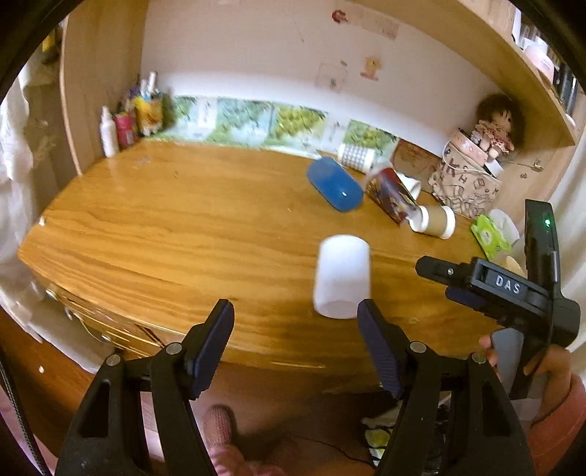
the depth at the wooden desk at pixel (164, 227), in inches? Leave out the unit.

11.9

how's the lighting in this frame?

bright, evenly lit

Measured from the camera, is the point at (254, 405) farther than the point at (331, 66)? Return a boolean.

true

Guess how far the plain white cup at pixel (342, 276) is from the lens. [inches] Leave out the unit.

9.9

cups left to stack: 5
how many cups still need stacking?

5 cups

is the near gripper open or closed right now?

The near gripper is open.

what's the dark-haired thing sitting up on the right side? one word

doll

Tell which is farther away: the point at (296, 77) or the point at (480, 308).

point at (296, 77)

